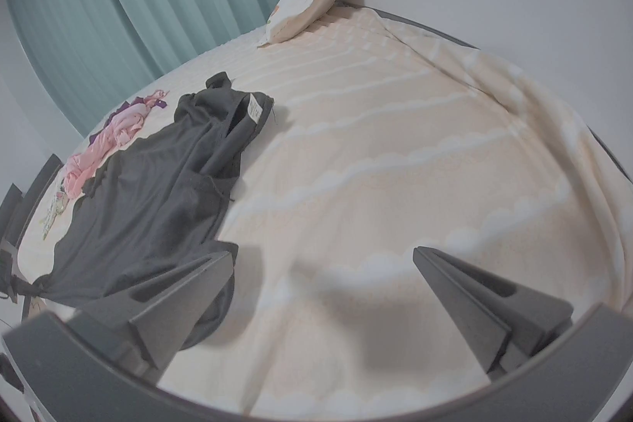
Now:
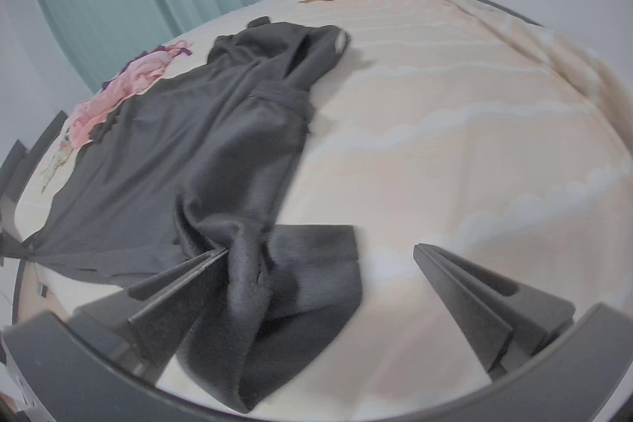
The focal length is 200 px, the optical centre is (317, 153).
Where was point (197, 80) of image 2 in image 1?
[167, 140]
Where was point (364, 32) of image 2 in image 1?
[299, 84]
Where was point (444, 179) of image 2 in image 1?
[314, 235]
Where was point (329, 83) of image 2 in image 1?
[255, 148]
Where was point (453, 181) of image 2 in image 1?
[321, 237]
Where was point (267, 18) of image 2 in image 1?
[224, 73]
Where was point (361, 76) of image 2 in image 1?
[280, 139]
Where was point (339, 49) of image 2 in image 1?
[257, 120]
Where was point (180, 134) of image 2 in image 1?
[152, 196]
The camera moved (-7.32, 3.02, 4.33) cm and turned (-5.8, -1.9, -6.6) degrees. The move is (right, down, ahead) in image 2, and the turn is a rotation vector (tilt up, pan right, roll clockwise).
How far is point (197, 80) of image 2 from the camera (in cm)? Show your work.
Match in image 1: (167, 140)
Lens distortion: too large to triangulate
Depth by eye ≈ 28.4 cm
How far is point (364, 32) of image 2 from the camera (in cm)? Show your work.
Match in image 1: (299, 84)
Lens distortion: too large to triangulate
Depth by eye ≈ 26.3 cm
